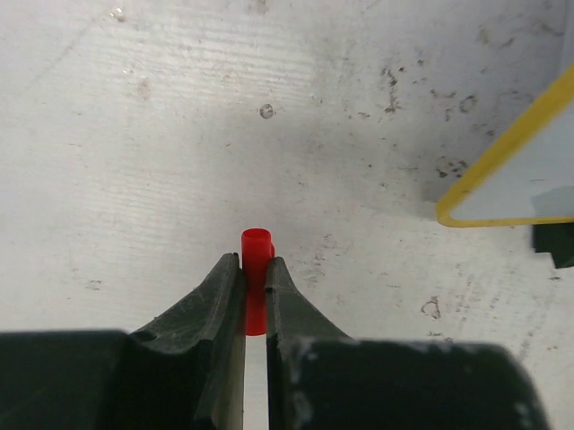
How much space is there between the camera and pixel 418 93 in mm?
191

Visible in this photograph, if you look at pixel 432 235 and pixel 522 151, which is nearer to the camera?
pixel 522 151

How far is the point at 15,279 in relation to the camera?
0.194m

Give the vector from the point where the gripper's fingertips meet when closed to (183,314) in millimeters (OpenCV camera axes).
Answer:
(-11, 4, -62)

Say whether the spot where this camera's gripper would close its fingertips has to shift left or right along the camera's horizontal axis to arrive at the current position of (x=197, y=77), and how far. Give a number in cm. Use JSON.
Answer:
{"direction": "left", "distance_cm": 2.9}

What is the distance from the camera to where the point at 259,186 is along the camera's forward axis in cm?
19.4

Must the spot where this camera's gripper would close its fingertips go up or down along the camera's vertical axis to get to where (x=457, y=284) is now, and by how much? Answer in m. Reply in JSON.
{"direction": "down", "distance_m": 0.020}

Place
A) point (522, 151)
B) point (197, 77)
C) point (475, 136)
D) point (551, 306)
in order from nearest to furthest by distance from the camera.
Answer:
point (522, 151) → point (197, 77) → point (475, 136) → point (551, 306)

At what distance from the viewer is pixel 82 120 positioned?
17.8 centimetres

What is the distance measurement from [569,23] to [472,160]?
0.075m

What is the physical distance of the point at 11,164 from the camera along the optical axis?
7.07 inches

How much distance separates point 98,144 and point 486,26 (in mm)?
192

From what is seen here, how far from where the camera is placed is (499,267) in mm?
219

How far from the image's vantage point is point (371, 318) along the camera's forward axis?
8.65 inches

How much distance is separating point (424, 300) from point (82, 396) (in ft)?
0.704

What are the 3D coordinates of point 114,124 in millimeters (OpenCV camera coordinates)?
(-82, -43, 180)

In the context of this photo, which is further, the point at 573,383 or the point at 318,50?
the point at 573,383

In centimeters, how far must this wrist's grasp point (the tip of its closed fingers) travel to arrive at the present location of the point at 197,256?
6.2

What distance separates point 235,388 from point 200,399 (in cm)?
4.1

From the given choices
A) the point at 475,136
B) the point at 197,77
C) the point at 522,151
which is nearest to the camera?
the point at 522,151

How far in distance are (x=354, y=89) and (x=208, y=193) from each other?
8.7 centimetres

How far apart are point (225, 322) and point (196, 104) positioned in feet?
0.418

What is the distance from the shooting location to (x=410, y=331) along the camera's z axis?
224 mm

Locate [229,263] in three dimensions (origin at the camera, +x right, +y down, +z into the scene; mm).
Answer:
(-19, 16, 129)

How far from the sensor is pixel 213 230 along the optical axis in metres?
0.198

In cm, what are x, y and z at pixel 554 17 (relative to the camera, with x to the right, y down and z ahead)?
(12.6, -9.3, 18.8)

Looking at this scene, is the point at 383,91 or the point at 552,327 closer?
the point at 383,91
